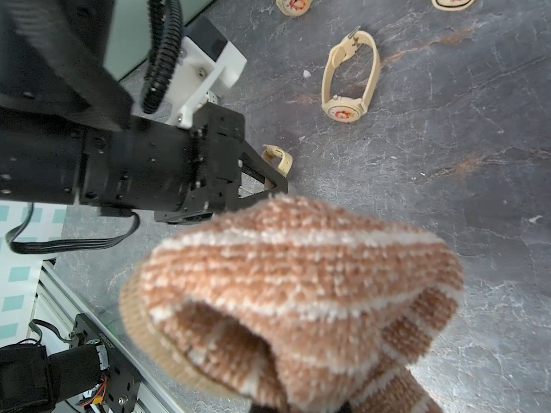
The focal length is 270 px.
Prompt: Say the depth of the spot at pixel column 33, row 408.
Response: 36.6 centimetres

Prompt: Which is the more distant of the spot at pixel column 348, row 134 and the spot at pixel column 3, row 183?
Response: the spot at pixel column 348, row 134

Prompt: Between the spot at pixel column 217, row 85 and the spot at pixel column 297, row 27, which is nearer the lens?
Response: the spot at pixel column 217, row 85

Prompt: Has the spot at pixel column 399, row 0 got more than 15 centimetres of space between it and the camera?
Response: yep

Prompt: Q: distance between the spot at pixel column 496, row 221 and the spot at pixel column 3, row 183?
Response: 30.6 centimetres

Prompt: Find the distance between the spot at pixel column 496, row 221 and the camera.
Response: 19.2 centimetres

